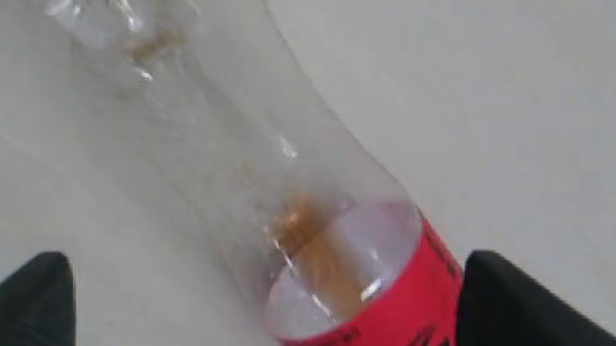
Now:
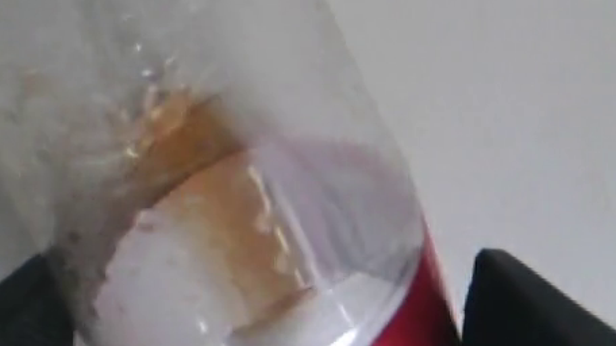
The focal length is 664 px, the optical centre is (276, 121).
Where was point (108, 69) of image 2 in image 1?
[245, 201]
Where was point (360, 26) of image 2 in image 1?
[387, 163]
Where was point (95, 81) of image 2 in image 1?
[239, 208]
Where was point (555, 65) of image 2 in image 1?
[537, 175]
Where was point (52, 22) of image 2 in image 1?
[216, 179]
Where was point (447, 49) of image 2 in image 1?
[450, 172]
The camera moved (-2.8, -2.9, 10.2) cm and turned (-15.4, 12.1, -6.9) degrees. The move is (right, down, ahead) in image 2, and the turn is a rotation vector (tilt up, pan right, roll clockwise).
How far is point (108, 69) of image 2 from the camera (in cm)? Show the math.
Same point in image 1: (245, 201)
Lens distortion: small
Corrected for the turn = (245, 201) rotated by (15.4, -12.1, 6.9) degrees = (101, 8)
Shift in y = 8 - 69 = -61 px
Pixels from centre = 8 - 121 = -113 px
Depth = (focal length × move down - pixels from centre × move ahead) / shift = (664 × (-2.9) - (-113) × 10.2) / (-61) = (-1925.6 - (-1152.6)) / (-61) = -773 / (-61) = 12.7 cm
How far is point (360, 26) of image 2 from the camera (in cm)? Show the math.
Same point in image 1: (387, 163)
Lens distortion: small
Corrected for the turn = (387, 163) rotated by (15.4, -12.1, 6.9) degrees = (251, -12)
Shift in x = 251 - 360 = -109 px
Pixels from centre = 251 - 276 = -25 px
Depth = (focal length × move right - pixels from centre × move ahead) / shift = (664 × (-2.8) - (-25) × 10.2) / (-109) = (-1859.2 - (-255)) / (-109) = -1604.2 / (-109) = 14.7 cm
